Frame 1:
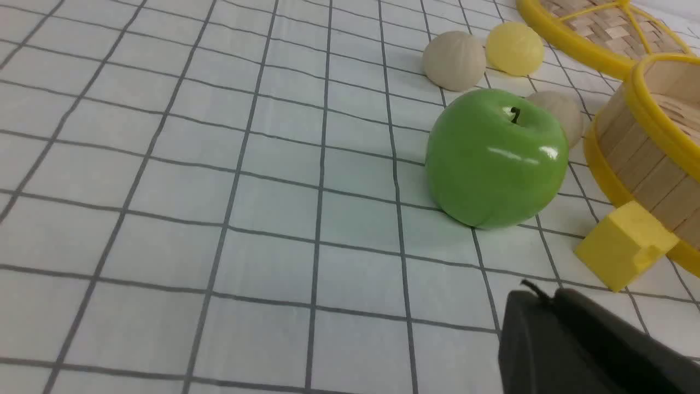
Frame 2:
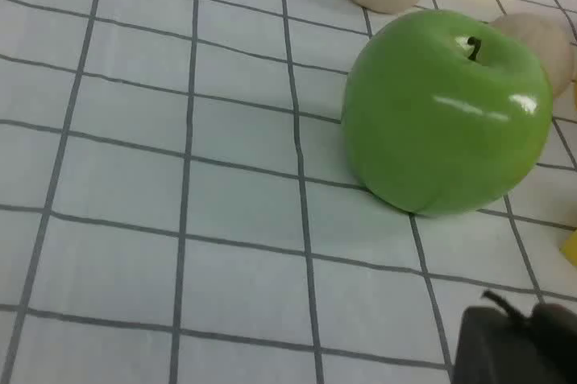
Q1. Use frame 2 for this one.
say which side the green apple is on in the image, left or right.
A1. Right

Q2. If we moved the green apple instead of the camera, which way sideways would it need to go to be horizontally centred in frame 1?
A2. Left

